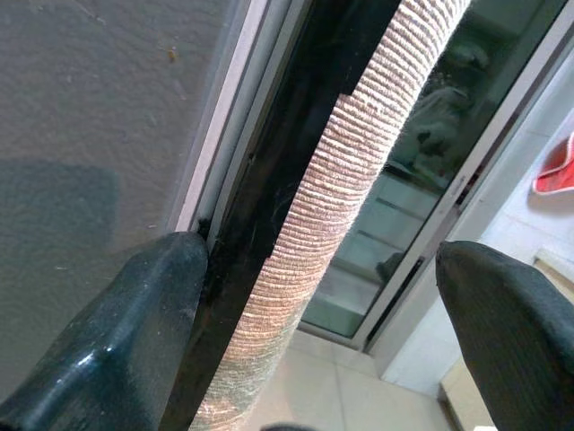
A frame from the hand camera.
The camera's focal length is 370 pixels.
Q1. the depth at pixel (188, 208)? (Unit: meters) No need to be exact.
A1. Approximately 0.10 m.

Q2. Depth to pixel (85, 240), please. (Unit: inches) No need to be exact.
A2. Depth: 4 in.

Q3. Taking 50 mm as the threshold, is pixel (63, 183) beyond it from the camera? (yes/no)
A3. yes

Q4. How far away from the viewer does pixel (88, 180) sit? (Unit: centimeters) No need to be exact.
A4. Close to 9 cm.

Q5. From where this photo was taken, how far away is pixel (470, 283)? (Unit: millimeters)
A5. Roughly 86 mm from the viewpoint.

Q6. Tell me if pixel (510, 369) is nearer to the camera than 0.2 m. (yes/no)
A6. yes

